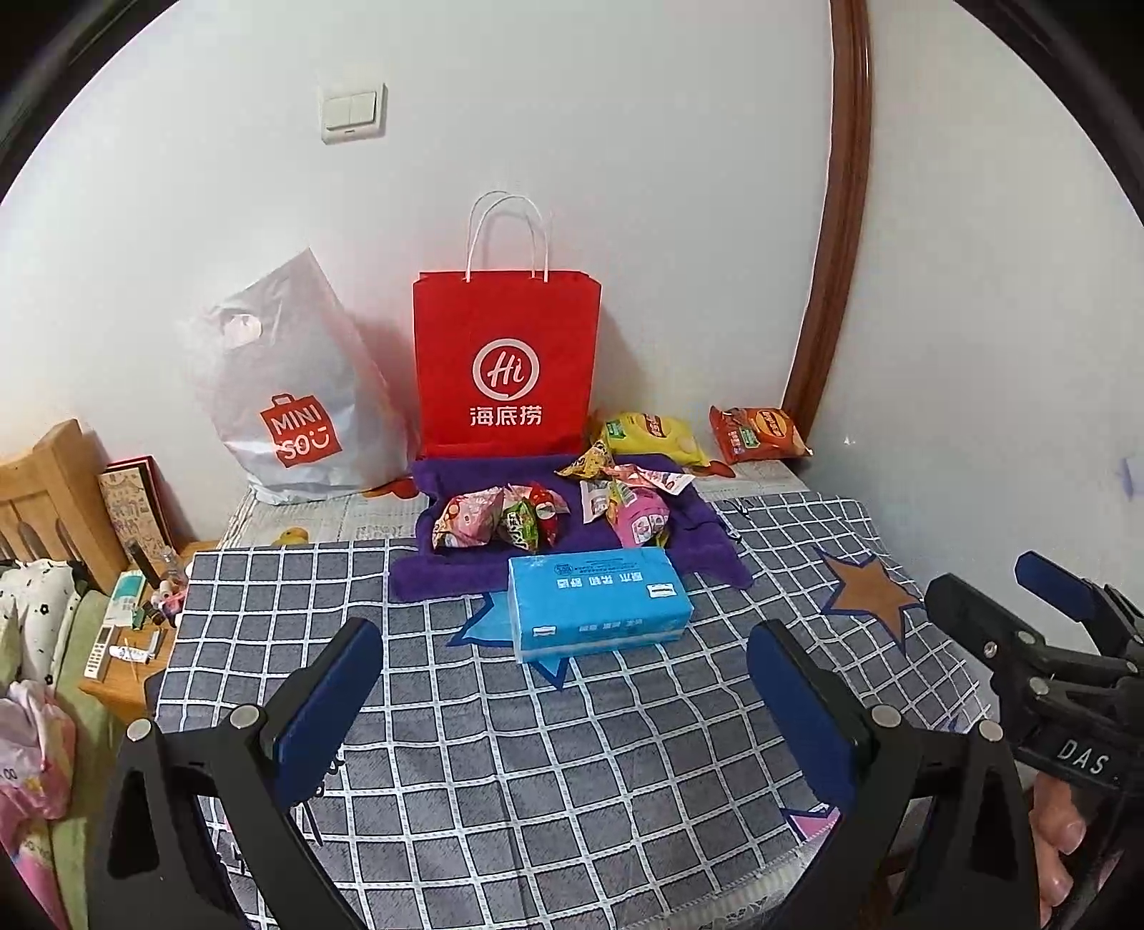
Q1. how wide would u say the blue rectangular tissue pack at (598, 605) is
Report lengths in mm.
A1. 91 millimetres

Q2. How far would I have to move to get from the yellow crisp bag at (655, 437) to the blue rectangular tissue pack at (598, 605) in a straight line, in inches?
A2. 14.6 inches

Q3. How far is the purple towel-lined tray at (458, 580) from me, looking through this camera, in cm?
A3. 41.3 centimetres

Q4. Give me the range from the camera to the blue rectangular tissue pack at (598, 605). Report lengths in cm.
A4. 36.5 centimetres

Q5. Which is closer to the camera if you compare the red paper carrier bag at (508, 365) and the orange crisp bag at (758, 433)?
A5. the red paper carrier bag

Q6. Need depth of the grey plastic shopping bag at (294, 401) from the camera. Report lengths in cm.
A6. 44.1 centimetres

